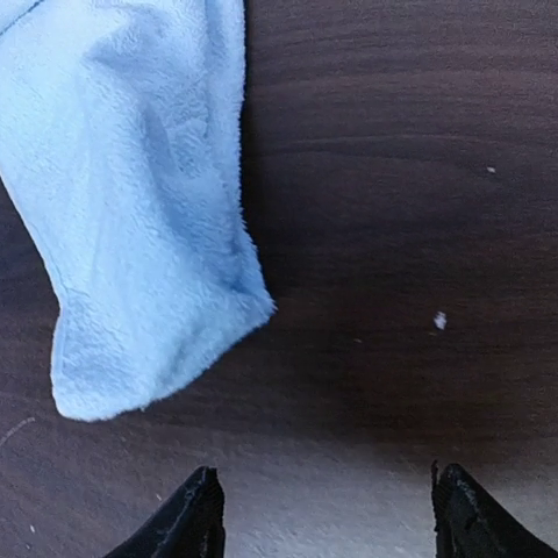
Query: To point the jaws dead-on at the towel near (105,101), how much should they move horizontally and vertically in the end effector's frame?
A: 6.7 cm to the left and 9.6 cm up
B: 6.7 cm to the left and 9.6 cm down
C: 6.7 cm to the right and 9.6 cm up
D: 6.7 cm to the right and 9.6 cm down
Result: A
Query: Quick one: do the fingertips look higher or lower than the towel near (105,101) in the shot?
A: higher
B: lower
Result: B
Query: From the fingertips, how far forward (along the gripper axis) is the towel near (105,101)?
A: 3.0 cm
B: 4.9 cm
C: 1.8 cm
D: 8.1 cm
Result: B
